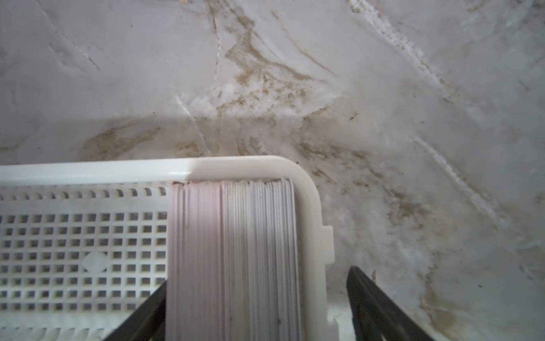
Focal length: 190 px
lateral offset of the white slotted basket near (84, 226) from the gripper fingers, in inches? left 4.8
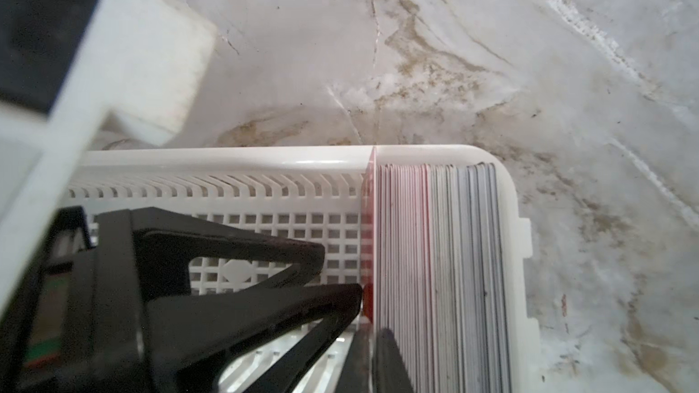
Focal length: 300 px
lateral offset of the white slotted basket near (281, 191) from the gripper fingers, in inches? left 2.1
